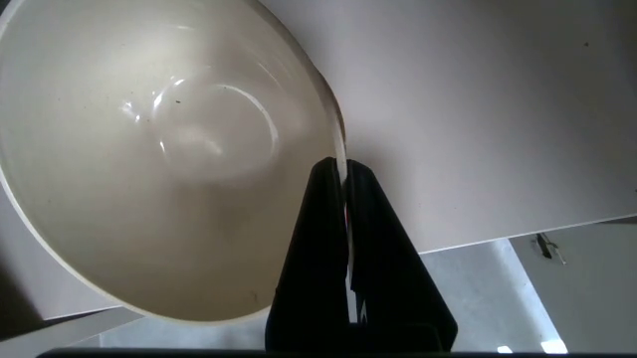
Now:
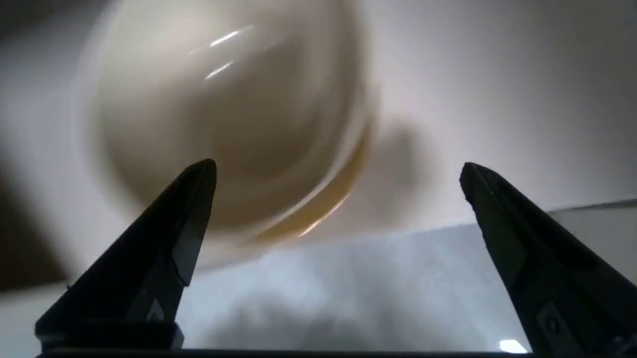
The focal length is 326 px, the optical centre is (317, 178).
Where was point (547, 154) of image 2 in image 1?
[523, 180]
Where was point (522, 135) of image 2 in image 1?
[496, 161]
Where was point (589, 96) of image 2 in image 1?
[561, 120]
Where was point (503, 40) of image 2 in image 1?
[471, 64]
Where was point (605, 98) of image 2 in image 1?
[576, 121]
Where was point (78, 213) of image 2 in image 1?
[41, 255]
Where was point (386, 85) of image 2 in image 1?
[357, 112]
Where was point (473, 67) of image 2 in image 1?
[443, 92]
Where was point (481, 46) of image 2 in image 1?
[450, 70]
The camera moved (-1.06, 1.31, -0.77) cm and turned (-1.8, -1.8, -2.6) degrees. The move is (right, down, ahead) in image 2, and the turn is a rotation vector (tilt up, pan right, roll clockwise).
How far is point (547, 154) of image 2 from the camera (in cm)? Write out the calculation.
Match in image 1: (523, 180)
Lens distortion: small
With the camera's turn undone = (523, 180) rotated by (1.8, 1.8, 2.6) degrees = (538, 179)
Disparity in y = 179 - 154 = 25 px
Pixels from centre = 179 - 178 = 1 px
Depth = (focal length · move down - pixels from centre · move ahead) / disparity = (326 · 1.31 - 1 · (-0.77)) / 25 = (427.06 - (-0.77)) / 25 = 427.83 / 25 = 17.1 cm
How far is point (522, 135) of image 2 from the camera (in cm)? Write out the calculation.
Match in image 1: (496, 161)
Lens distortion: small
With the camera's turn undone = (496, 161) rotated by (1.8, 1.8, 2.6) degrees = (511, 159)
Disparity in y = 159 - 135 = 24 px
Pixels from centre = 159 - 178 = -19 px
Depth = (focal length · move down - pixels from centre · move ahead) / disparity = (326 · 1.31 - (-19) · (-0.77)) / 24 = (427.06 - 14.63) / 24 = 412.43 / 24 = 17.2 cm
